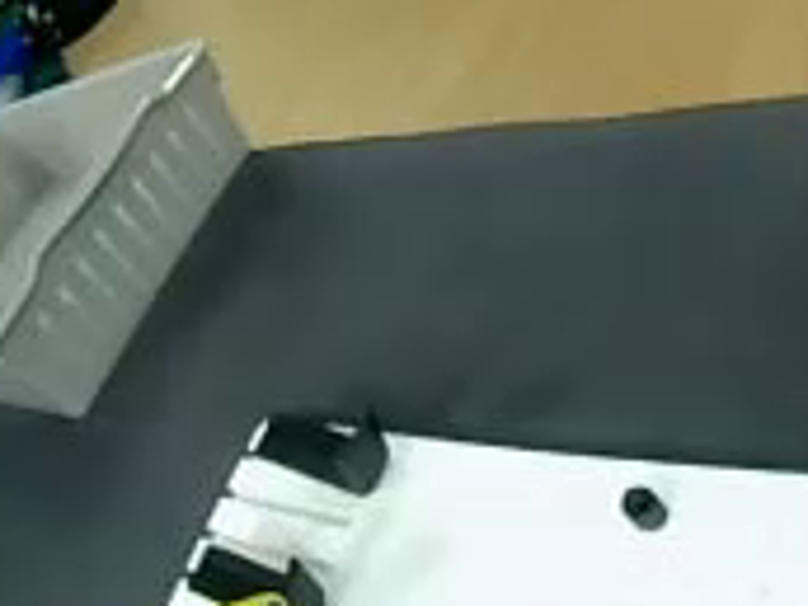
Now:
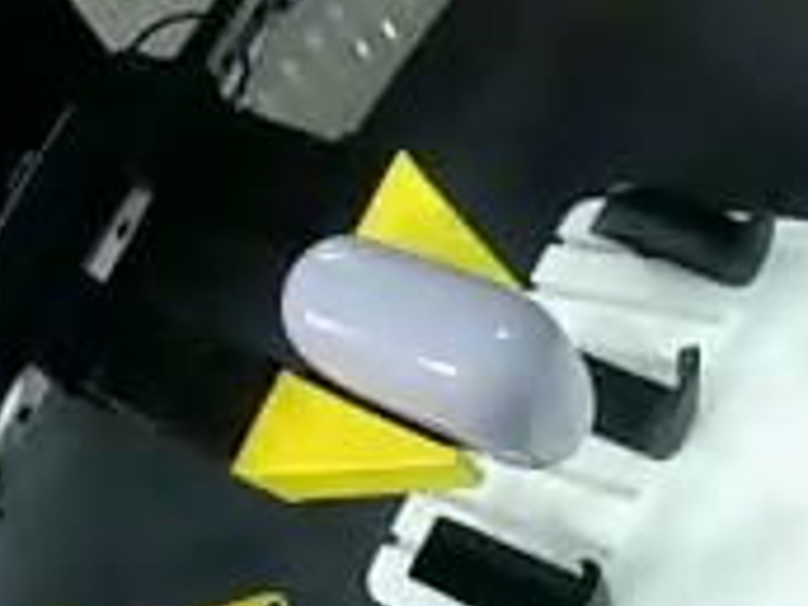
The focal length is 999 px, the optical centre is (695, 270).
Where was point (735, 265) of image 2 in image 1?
[351, 473]
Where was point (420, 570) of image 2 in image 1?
out of view
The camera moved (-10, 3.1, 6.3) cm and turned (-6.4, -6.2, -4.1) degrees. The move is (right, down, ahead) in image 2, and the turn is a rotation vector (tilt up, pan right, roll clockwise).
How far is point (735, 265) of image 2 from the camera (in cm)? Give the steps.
Same point in image 1: (351, 473)
Lens distortion: too large to triangulate
Depth by eye ≈ 29.5 cm
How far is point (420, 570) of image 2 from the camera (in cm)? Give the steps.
Same point in image 1: out of view, so can't triangulate
Depth by eye ≈ 25.8 cm
